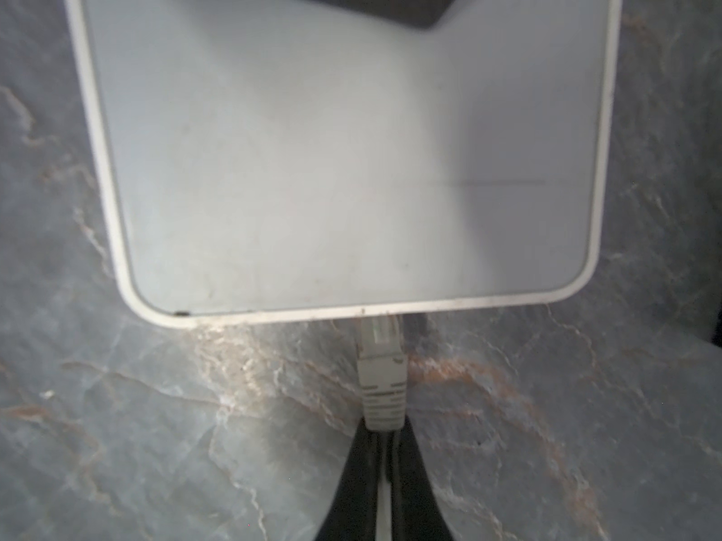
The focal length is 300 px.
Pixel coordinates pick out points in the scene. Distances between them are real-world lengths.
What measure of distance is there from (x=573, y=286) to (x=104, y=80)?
0.14 metres

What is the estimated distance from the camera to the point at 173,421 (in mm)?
95

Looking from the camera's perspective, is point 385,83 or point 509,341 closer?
point 385,83

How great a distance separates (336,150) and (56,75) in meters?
0.07

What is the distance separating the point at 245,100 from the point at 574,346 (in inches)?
4.51

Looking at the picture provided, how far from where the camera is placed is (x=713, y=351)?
0.10 meters

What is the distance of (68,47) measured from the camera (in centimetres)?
7.1

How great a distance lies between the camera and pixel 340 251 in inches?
3.40

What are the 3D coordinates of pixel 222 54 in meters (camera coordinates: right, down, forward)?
(-0.029, -0.043, 0.066)

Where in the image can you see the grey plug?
[381,370]

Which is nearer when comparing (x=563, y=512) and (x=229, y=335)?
(x=229, y=335)

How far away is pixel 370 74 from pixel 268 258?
0.05m

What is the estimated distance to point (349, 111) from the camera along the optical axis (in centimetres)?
6.9

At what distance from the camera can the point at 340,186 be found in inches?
3.00

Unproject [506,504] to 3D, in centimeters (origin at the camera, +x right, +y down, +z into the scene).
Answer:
(5.2, 7.8, 10.7)

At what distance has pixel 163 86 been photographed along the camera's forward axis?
0.07m

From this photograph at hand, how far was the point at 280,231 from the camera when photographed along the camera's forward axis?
3.24 inches

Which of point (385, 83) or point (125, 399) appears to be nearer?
point (385, 83)
